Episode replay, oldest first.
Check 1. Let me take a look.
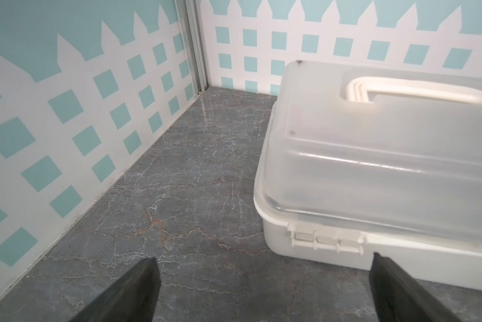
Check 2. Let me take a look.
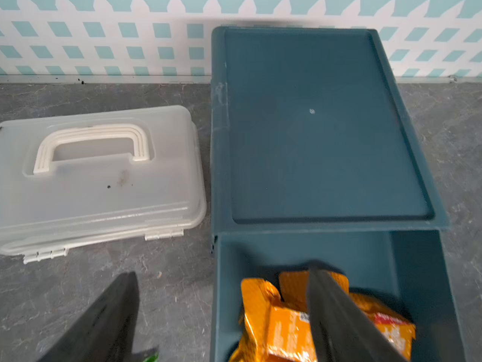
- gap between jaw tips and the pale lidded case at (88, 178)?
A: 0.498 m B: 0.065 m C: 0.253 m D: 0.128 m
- C
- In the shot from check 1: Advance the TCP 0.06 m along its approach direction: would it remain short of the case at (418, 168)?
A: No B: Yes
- A
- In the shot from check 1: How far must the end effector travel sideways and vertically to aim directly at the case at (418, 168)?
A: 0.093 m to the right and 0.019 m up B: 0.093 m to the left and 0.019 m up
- A
